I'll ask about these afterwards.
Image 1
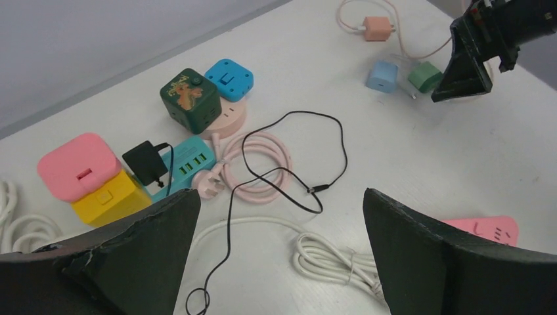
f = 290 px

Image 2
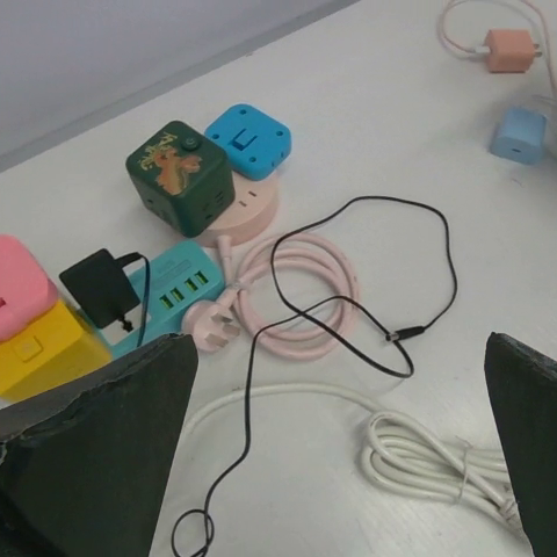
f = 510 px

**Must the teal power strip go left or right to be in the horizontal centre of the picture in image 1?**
right

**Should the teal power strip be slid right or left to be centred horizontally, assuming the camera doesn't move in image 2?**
right

